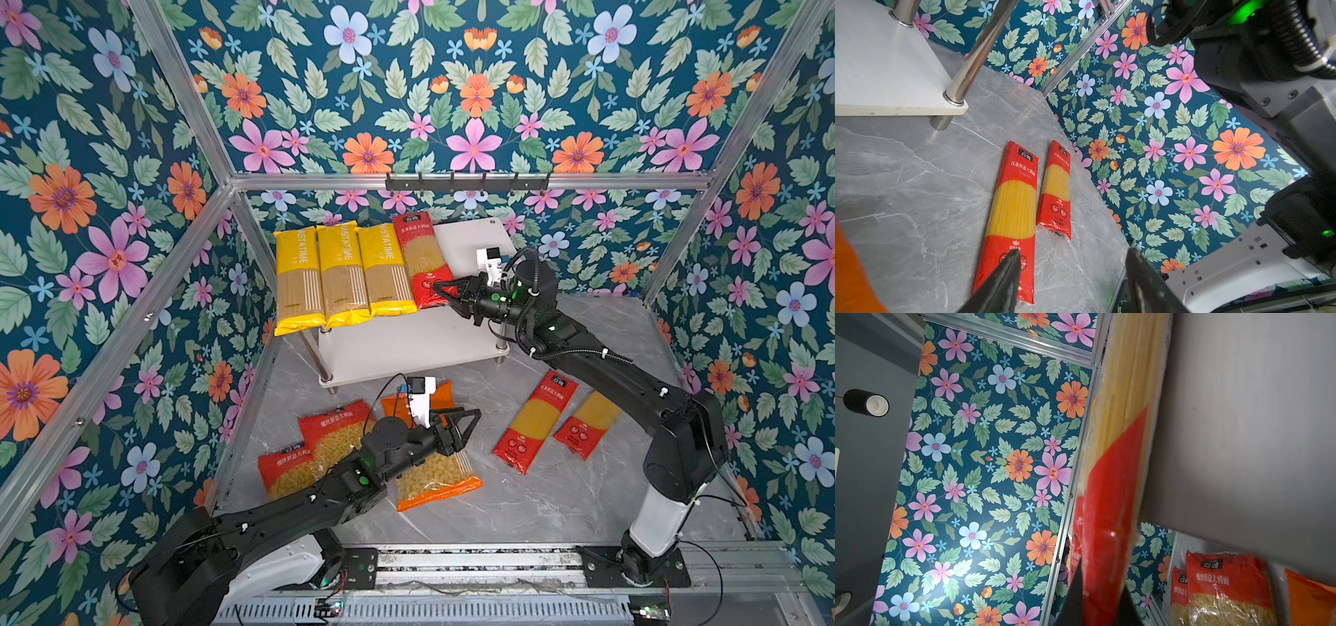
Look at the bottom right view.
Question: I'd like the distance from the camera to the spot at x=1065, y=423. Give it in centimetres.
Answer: Looks like 61.3 cm.

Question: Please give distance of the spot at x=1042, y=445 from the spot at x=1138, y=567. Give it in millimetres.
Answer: Straight line: 560 mm.

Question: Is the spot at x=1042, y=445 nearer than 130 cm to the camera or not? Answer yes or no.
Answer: yes

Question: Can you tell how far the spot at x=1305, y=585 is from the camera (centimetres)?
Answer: 25.7 cm, roughly.

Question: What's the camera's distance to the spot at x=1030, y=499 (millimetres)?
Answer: Estimated at 609 mm.

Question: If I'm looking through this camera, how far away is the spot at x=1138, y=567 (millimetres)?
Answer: That's 676 mm.

